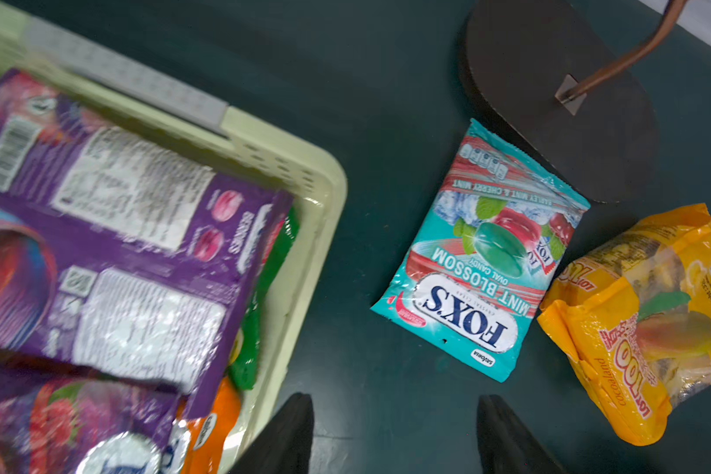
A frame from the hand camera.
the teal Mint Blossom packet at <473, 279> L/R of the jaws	right
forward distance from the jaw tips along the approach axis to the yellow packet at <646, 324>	12.8cm
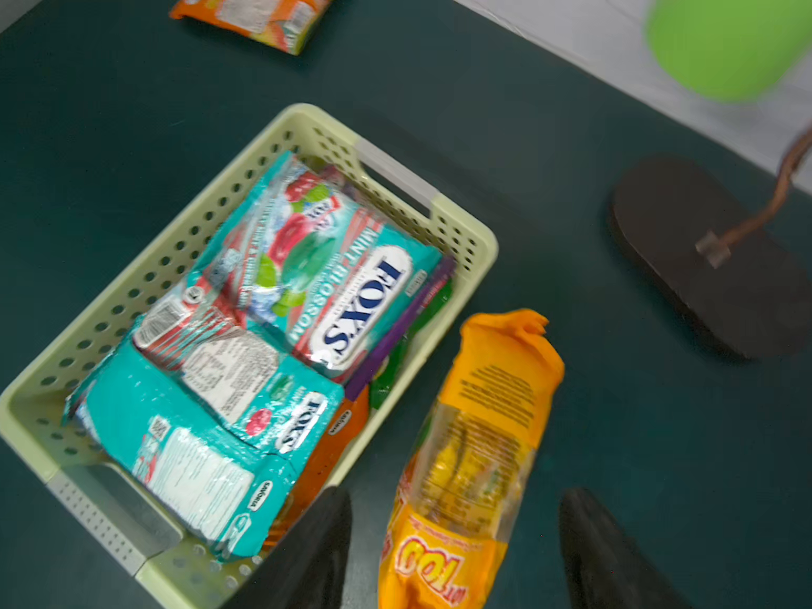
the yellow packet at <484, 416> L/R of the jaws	right
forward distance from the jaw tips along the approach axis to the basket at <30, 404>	12.4cm
